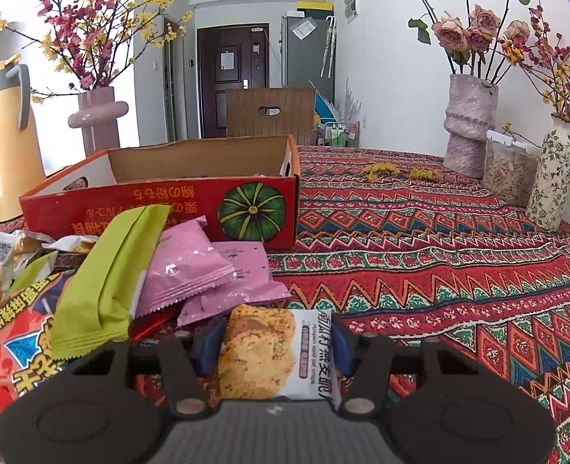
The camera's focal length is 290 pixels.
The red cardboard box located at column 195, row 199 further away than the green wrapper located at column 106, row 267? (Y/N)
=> Y
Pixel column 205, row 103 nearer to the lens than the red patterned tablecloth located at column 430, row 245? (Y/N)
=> N
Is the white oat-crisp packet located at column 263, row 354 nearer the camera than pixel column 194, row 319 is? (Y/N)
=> Y
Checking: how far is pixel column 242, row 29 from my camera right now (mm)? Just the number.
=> 3787
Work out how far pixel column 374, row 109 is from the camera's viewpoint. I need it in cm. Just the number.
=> 161.7
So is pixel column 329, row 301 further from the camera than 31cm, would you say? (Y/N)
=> N
